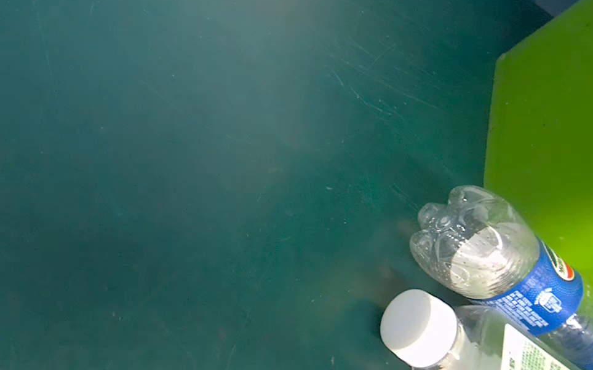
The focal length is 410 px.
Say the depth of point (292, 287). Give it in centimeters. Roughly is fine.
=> 26 cm
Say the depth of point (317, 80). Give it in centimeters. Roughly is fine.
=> 32 cm
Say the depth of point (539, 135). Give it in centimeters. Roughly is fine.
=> 37 cm
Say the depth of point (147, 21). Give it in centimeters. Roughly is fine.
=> 26 cm
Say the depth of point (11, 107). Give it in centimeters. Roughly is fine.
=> 19 cm
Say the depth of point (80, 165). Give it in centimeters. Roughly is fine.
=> 21 cm
